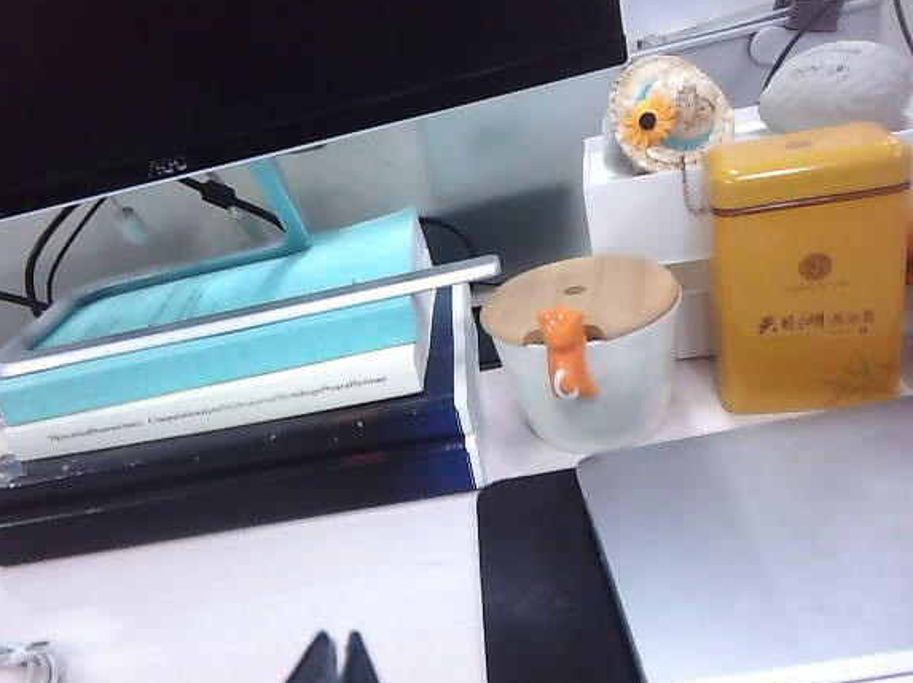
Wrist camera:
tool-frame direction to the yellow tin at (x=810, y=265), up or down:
Down.
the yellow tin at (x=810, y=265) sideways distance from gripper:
0.19 m right.
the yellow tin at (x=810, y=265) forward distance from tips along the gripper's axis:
0.26 m.
